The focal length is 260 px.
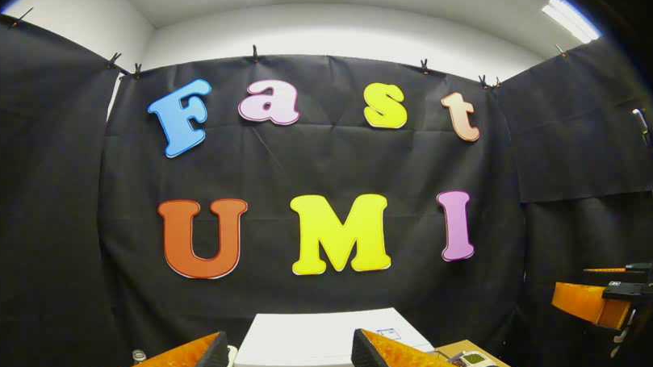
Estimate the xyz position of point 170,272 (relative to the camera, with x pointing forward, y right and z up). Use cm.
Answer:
(66.6, -49.6, -30.9)

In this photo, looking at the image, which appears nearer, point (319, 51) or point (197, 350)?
point (197, 350)

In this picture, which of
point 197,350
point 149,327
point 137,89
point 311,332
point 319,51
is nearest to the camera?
point 197,350

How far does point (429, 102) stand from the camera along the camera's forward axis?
1024mm

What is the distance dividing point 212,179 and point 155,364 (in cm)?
78.9

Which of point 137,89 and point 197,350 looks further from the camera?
point 137,89

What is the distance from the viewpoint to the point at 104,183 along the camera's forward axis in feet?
2.106

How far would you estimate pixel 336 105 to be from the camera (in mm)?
943

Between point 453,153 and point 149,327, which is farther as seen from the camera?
point 453,153

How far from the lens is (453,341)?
763 mm

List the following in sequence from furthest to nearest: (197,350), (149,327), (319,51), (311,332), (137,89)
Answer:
(319,51)
(137,89)
(149,327)
(311,332)
(197,350)

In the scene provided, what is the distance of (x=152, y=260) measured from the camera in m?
0.656

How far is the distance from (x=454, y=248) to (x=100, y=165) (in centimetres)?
132.9

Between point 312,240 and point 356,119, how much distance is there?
0.524m

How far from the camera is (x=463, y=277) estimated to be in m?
0.834

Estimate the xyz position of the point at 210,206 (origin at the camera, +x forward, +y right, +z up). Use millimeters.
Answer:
(763, -371, -74)

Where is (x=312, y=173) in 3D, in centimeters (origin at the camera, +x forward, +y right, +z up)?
(86.3, -4.5, 3.7)

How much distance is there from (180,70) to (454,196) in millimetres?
1246

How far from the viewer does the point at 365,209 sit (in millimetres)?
864

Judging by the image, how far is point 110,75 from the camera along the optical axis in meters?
0.671

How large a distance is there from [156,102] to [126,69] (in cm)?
35.8

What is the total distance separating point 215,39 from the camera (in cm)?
97.1

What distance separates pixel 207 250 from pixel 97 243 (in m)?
0.399
